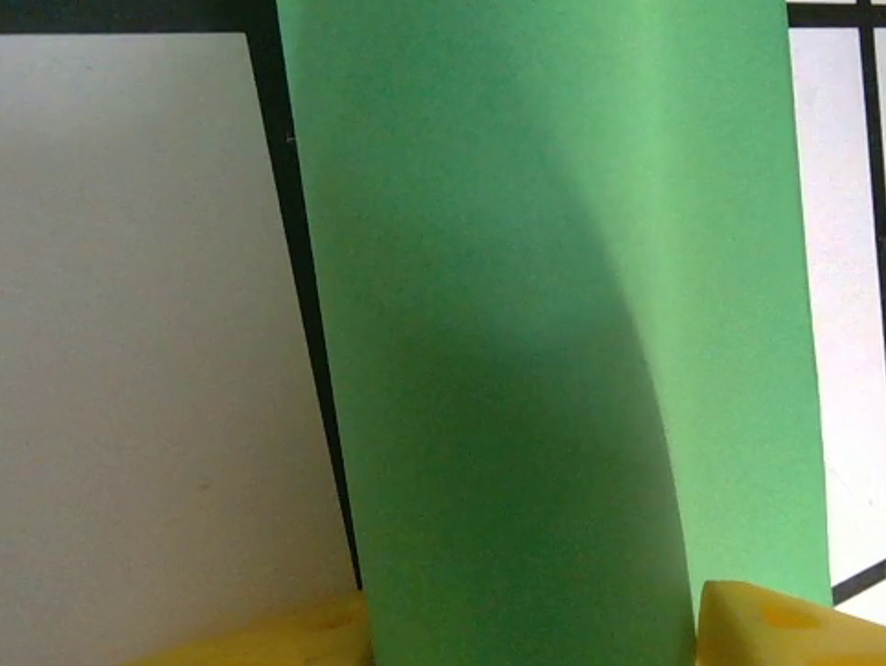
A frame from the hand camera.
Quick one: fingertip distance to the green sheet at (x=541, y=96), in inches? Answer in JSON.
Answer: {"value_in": 2.6}
